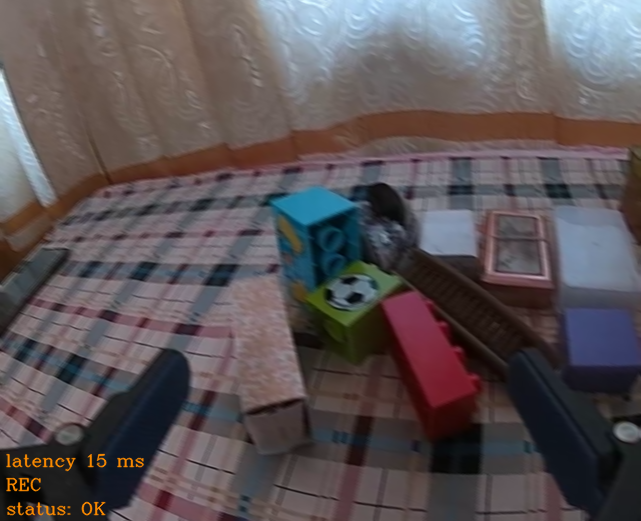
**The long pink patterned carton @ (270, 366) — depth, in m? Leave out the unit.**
0.149

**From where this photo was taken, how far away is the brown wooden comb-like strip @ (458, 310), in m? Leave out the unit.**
0.179

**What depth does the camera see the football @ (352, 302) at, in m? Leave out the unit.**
0.184

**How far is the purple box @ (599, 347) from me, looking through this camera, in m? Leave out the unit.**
0.137

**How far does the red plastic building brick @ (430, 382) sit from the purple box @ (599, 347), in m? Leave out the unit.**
0.083

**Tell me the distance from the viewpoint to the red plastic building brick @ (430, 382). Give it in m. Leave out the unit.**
0.139

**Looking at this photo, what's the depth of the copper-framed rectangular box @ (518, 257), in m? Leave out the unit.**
0.200

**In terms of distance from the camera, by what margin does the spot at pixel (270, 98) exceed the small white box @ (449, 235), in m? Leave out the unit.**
0.151

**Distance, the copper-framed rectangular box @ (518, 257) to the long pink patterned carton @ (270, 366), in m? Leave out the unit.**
0.150

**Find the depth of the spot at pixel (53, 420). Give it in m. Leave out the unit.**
0.192

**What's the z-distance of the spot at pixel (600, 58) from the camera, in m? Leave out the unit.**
0.251

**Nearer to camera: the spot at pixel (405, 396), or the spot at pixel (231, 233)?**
spot at pixel (405, 396)

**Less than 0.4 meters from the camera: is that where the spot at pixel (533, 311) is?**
Yes

